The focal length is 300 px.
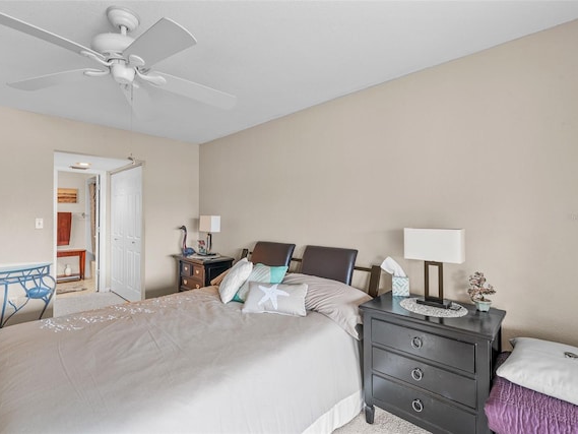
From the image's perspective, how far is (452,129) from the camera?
7.17 feet

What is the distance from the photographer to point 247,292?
2445 mm

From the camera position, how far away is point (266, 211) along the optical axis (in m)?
3.46

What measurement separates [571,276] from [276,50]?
2238mm

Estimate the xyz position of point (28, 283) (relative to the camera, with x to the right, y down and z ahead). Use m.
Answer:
(-2.87, 0.73, 3.19)

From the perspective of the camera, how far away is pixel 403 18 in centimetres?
169

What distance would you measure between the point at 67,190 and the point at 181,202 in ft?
11.4

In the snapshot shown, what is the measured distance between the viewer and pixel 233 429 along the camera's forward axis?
127 cm

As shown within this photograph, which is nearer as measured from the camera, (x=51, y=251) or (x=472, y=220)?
(x=472, y=220)

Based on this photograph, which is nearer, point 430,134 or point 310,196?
point 430,134

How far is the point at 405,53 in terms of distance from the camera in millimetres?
2053

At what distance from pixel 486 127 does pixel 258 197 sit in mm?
2287

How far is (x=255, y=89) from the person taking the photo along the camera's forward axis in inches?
102

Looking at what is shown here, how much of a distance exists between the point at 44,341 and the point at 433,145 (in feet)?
9.23

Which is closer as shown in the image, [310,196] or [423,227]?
[423,227]

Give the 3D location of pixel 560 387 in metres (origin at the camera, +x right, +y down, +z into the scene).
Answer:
(1.15, 0.73, 1.32)

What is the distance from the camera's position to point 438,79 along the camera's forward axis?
7.39 ft

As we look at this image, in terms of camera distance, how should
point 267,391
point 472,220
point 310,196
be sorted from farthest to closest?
point 310,196 → point 472,220 → point 267,391

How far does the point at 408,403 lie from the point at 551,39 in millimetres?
2328

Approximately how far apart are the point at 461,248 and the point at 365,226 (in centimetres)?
83

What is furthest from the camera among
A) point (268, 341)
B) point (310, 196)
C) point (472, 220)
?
point (310, 196)

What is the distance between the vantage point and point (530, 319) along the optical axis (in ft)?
6.21

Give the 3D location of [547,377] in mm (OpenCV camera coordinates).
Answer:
(1127, 704, 1355)
